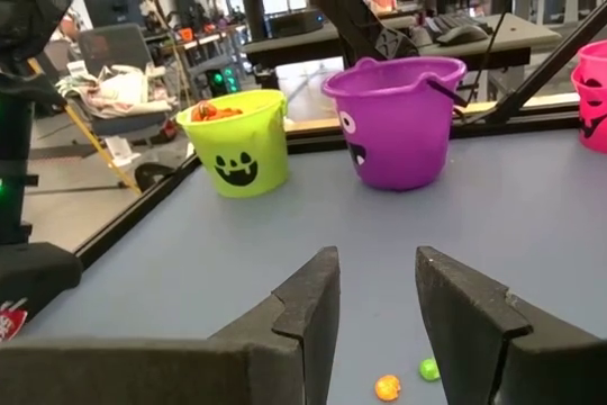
The lateral and vertical move bringing the gripper in line with the red candy packet is 30cm left and 15cm down.
In the camera picture, the jaws need to travel toward the purple basket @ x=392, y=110 by going up.
The purple basket lies ahead of the gripper tips, along the gripper axis, by 29cm.
Aligning the TCP with the purple basket requires a shift to the right.
Only counting the approach direction, the red candy packet is forward of the fingertip plane by 16cm.
